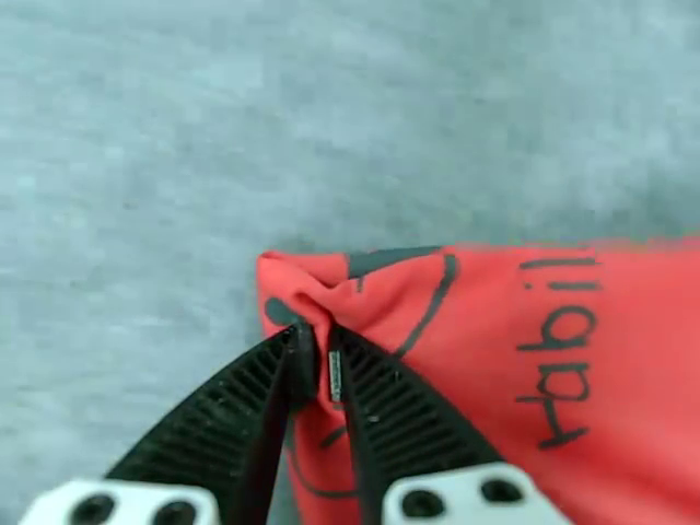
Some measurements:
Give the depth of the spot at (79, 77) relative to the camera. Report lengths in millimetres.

137

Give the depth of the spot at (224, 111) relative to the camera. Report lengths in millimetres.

142

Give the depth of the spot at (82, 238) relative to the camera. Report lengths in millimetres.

138

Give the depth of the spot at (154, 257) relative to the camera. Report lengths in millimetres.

140

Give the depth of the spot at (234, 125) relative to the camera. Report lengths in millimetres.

143

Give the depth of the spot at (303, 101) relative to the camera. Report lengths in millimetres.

145

